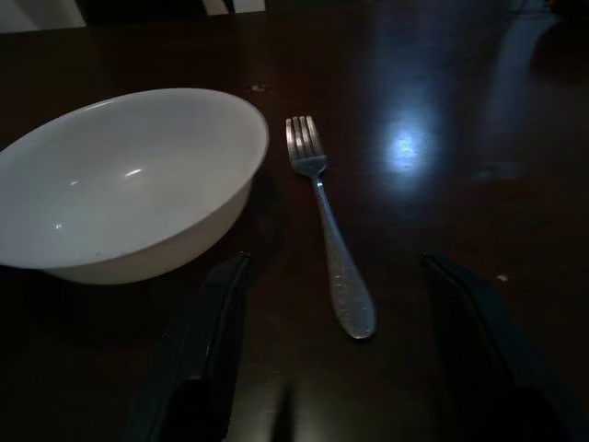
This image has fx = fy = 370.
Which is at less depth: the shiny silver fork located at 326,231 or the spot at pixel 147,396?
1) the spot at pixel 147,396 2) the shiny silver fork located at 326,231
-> 1
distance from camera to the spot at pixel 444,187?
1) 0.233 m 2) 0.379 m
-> 1
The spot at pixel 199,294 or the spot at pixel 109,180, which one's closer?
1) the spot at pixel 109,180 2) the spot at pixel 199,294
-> 2
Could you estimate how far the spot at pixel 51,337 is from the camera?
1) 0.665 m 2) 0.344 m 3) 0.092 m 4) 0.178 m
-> 4
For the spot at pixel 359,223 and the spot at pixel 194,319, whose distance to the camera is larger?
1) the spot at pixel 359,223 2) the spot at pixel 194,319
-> 1
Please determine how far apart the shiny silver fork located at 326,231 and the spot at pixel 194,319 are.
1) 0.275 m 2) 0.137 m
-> 2
